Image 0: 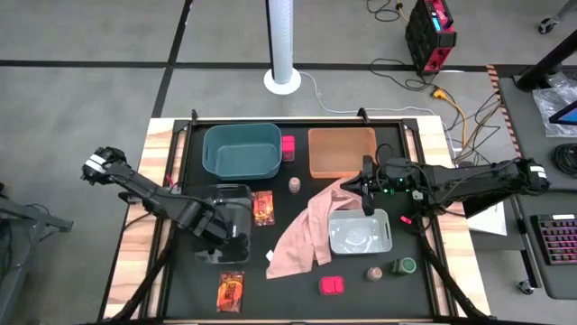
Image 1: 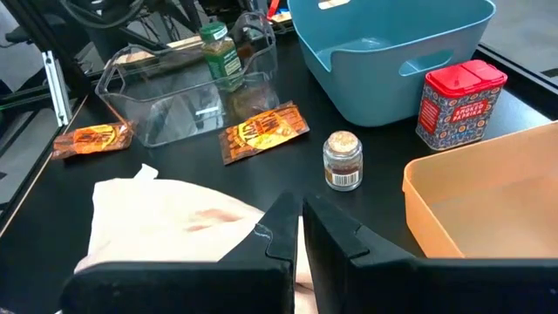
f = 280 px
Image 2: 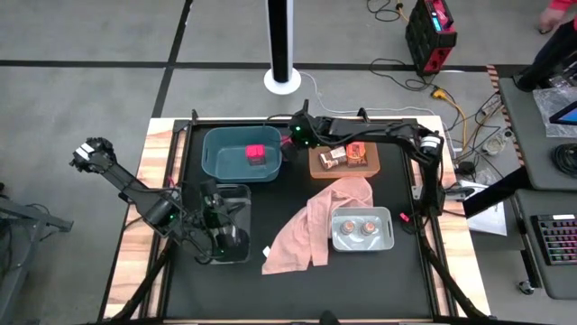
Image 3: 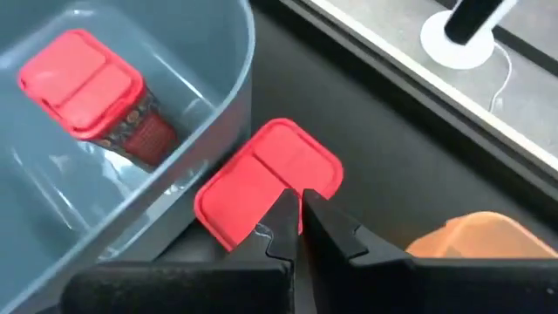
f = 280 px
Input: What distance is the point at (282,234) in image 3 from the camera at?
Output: That's 2.7 inches.
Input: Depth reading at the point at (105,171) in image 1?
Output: Estimated at 16.5 inches.
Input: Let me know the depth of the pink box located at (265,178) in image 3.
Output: Maybe 5.3 inches.
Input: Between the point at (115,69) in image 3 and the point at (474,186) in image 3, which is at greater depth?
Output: My answer is the point at (474,186) in image 3.
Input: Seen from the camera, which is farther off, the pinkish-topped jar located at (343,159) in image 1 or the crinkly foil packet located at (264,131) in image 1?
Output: The crinkly foil packet, I'd say.
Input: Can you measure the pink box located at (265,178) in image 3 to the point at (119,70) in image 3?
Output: 3.9 inches
